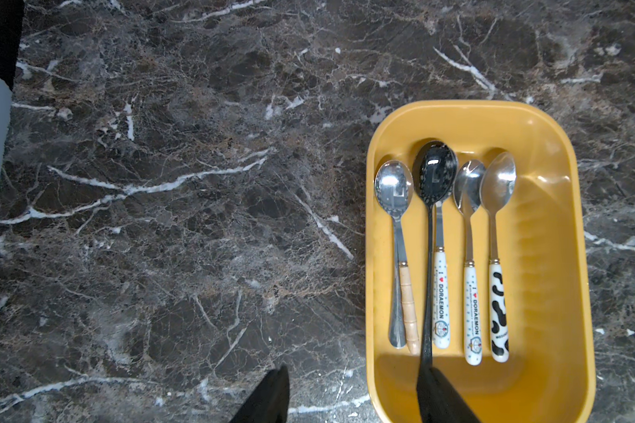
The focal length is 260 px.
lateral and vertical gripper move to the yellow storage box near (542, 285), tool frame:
17.0 centimetres right, 5.9 centimetres down
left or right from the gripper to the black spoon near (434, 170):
right
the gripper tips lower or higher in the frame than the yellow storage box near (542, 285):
lower
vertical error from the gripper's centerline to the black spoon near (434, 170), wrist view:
2.3 centimetres up
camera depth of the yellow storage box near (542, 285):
23.2 centimetres
